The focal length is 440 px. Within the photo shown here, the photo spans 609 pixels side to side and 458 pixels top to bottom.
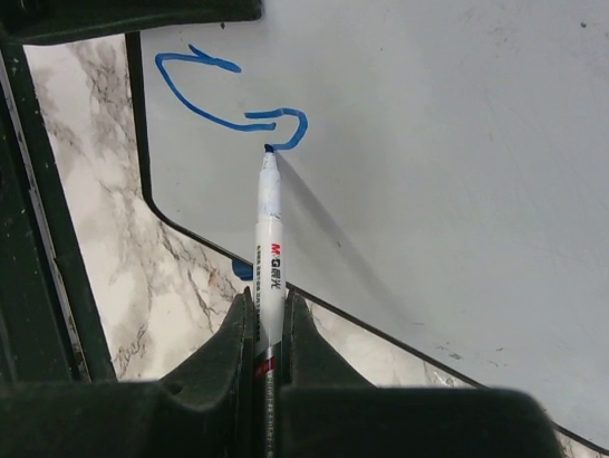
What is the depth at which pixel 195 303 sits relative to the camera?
11.46 inches

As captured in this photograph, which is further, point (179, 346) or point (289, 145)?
point (179, 346)

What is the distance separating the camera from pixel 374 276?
0.657 feet

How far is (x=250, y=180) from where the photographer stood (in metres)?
0.185

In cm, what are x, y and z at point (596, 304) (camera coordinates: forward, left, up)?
(15.7, -10.4, -2.7)

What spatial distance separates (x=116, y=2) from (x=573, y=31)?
121mm

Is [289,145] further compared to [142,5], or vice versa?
[289,145]

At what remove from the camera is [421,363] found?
262mm

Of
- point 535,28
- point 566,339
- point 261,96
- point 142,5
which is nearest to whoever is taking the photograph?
point 535,28

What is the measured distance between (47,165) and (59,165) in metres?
0.016

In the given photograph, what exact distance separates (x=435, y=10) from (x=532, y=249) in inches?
3.40

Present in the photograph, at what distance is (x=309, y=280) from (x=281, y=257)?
90 mm

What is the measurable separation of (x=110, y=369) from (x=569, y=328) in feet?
0.922

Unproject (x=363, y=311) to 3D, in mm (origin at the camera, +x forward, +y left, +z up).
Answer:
(229, -31, -43)

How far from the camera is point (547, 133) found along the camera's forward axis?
0.392ft

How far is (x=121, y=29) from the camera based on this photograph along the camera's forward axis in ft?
0.438

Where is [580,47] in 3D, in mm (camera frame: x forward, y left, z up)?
(102, -63, 41)

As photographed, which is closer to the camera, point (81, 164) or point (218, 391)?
point (218, 391)

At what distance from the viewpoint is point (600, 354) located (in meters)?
0.175

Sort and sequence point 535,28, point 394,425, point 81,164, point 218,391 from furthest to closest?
point 81,164 → point 535,28 → point 218,391 → point 394,425

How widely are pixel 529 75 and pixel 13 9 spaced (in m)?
0.147

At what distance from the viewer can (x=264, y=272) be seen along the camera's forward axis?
13.3cm

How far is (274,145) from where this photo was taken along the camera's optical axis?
0.165 metres
